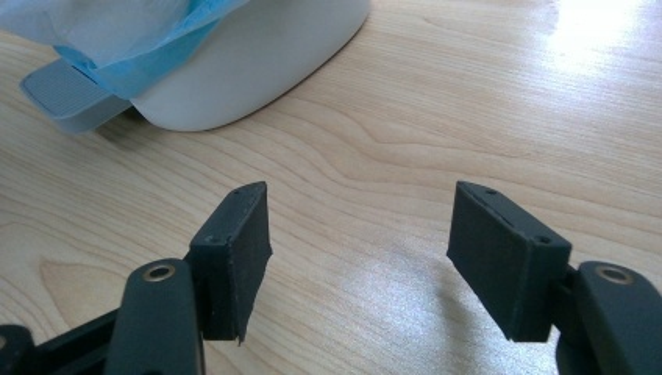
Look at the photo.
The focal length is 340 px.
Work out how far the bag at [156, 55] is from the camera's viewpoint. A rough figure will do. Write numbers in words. One hundred thirty-five millimetres
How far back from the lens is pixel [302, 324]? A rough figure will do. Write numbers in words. One hundred seventeen millimetres
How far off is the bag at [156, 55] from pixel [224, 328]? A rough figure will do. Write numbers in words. One hundred fourteen millimetres
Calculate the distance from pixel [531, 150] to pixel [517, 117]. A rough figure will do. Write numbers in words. Twenty millimetres
